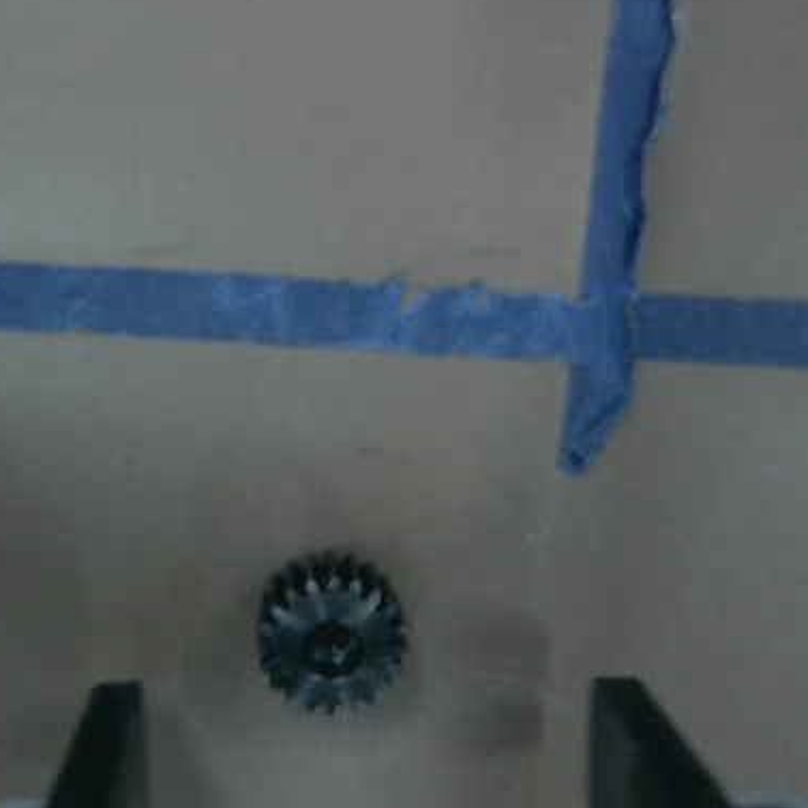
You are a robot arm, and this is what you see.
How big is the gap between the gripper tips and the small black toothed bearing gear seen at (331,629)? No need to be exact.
0.02 m
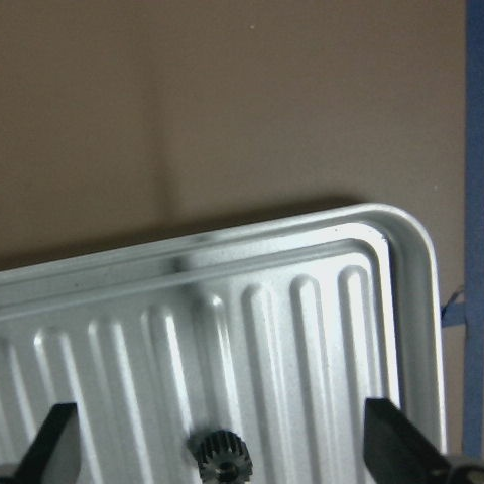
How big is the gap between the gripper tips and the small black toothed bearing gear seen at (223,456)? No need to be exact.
0.04 m
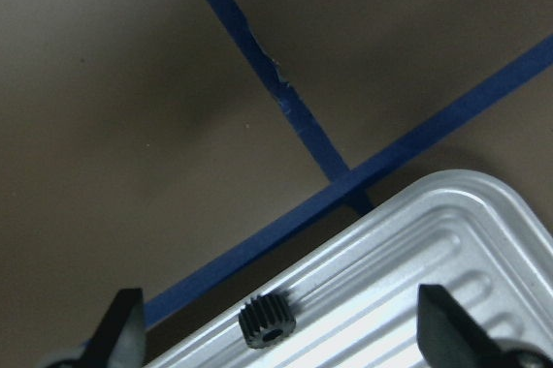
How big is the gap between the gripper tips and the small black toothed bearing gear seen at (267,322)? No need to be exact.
0.03 m
